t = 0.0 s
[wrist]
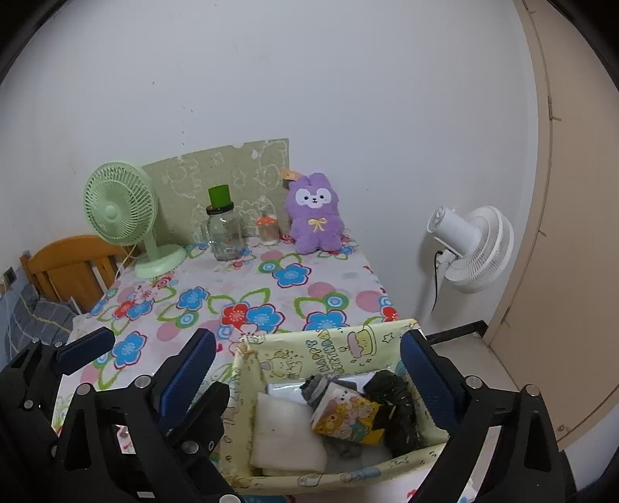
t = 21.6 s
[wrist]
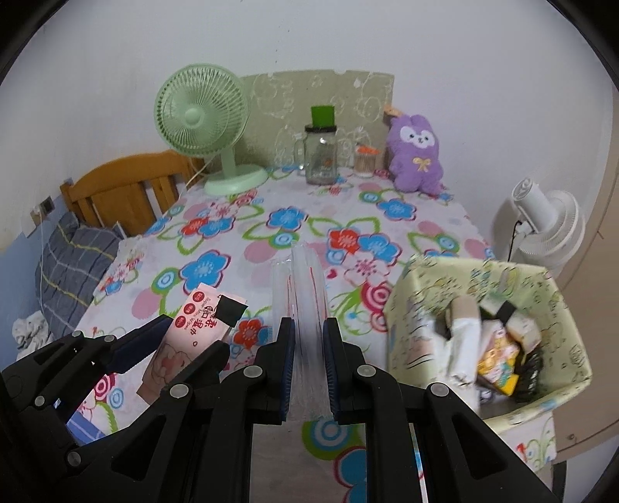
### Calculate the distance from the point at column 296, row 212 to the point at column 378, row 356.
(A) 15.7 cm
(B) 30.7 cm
(B) 30.7 cm

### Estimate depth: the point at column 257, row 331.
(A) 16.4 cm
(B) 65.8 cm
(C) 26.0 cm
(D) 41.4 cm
(C) 26.0 cm

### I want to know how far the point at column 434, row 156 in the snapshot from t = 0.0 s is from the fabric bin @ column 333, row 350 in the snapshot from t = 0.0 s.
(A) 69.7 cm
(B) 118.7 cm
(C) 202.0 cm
(A) 69.7 cm

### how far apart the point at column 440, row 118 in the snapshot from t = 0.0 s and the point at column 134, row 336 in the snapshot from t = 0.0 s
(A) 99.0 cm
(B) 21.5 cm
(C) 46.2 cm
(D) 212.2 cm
(A) 99.0 cm

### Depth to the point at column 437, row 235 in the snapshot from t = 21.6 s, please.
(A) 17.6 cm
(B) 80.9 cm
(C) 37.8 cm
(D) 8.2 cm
(C) 37.8 cm

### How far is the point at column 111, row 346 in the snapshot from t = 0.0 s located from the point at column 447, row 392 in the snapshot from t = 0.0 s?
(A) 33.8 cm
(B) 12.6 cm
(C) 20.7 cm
(C) 20.7 cm

